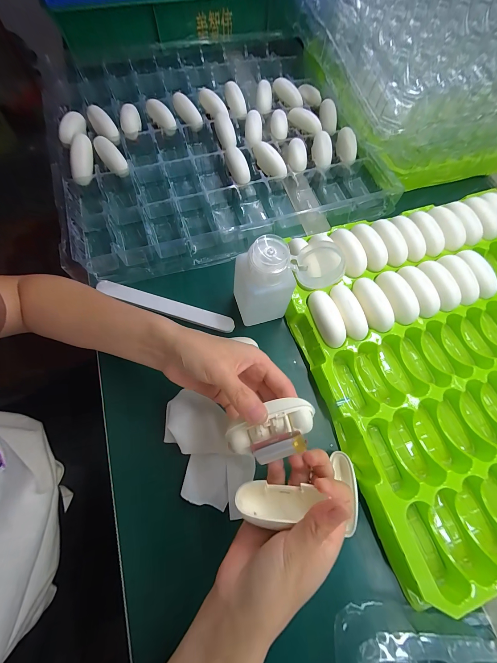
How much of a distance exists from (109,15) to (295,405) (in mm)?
692

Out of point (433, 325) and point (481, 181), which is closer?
point (433, 325)

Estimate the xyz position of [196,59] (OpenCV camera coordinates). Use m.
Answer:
(-0.096, -0.504, 0.474)

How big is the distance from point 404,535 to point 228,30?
81.8 cm

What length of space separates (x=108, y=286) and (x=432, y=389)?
39.0cm

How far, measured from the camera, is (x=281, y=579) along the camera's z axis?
15.5 centimetres

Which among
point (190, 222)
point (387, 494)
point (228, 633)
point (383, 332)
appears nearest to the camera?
point (228, 633)

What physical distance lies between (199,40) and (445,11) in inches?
15.46

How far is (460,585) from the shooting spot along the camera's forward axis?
0.209 m

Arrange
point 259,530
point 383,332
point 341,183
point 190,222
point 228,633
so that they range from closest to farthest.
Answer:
point 228,633, point 259,530, point 383,332, point 190,222, point 341,183

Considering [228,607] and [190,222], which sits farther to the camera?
[190,222]

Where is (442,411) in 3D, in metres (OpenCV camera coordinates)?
(0.220, 0.090, 0.284)

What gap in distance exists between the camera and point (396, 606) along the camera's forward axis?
0.727ft

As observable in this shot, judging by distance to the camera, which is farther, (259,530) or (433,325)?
(433,325)

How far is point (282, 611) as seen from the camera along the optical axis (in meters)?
0.155

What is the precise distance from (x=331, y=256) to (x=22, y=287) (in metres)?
0.312

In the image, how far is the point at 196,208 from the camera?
0.367 metres

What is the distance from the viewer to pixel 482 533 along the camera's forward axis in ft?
0.800

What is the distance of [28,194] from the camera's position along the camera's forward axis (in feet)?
4.066

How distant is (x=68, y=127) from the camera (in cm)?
37.0

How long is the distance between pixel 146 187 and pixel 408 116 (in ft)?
1.155

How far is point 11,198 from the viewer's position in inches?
47.65

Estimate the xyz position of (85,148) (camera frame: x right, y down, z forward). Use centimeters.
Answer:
(-22.4, -25.1, 35.3)
